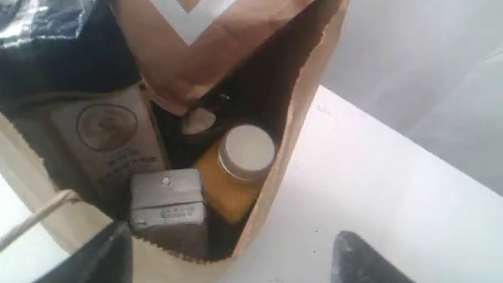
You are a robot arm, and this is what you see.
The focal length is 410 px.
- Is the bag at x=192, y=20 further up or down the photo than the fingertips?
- Up.
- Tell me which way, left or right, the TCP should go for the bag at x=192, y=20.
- Left.
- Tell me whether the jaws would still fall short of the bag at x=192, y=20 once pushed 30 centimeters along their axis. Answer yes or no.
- No.
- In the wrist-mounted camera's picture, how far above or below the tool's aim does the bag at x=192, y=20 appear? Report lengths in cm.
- Up: 5.7 centimeters.
